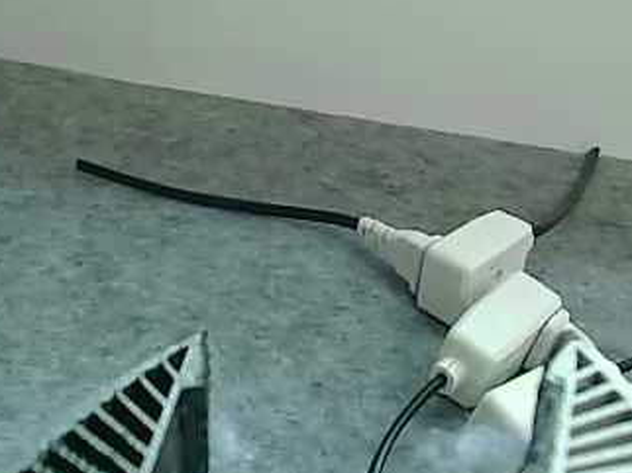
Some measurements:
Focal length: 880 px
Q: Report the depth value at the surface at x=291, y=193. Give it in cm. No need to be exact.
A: ~40 cm
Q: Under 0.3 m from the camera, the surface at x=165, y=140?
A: No
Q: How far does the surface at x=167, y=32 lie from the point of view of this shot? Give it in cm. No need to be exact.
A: ~46 cm
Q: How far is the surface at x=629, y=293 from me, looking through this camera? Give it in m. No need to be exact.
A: ~0.38 m
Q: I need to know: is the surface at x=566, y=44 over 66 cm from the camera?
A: No
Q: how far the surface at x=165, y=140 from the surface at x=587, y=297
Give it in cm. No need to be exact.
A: ~20 cm
